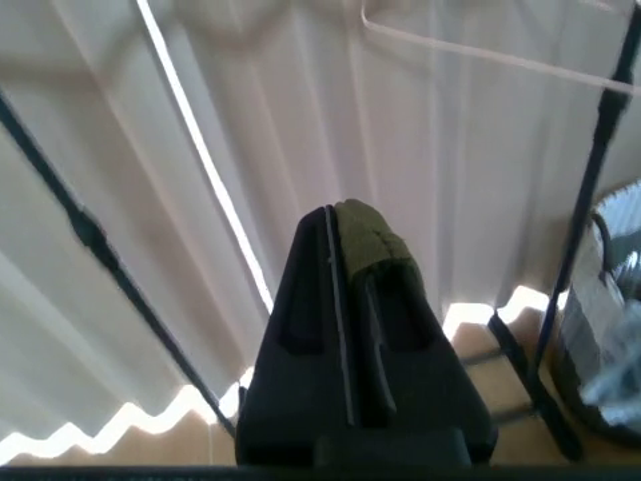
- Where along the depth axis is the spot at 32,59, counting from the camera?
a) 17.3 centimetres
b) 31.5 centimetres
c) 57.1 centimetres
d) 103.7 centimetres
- c)
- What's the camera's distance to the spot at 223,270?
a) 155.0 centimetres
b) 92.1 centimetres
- b)
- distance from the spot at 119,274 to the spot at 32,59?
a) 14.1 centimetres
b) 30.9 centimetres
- b)
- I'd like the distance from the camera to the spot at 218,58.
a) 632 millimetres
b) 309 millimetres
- a)
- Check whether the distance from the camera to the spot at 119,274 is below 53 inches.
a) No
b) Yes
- b)
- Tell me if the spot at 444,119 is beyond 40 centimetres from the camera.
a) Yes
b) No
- a)
